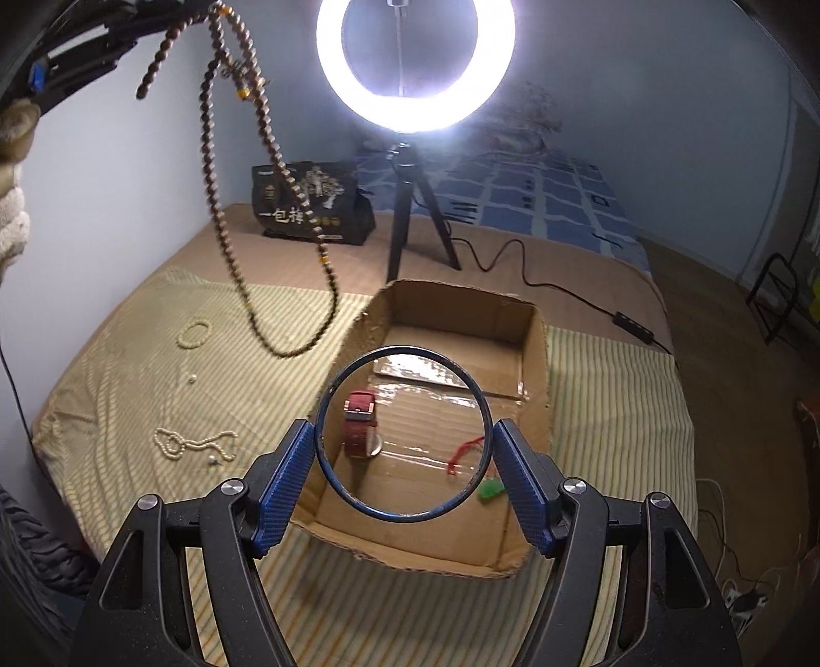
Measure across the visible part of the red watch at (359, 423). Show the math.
True size ≈ 5.5 cm
Endpoints: (357, 390), (363, 459)
Size in pixels = √((363 − 357)² + (459 − 390)²) = 69 px
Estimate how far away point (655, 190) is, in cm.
107.5
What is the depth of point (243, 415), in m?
0.299
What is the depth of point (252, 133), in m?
0.654
